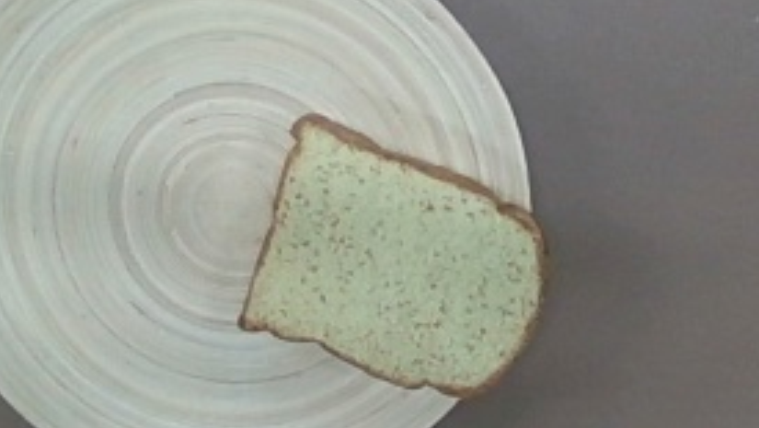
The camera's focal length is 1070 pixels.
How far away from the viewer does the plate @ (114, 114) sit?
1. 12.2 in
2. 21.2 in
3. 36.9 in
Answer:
2. 21.2 in
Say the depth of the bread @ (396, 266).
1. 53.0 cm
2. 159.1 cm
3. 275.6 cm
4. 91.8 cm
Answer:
1. 53.0 cm
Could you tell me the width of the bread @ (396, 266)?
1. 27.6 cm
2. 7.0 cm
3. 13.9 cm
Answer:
3. 13.9 cm
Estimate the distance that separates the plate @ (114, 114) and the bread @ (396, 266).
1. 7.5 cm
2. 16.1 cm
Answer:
2. 16.1 cm
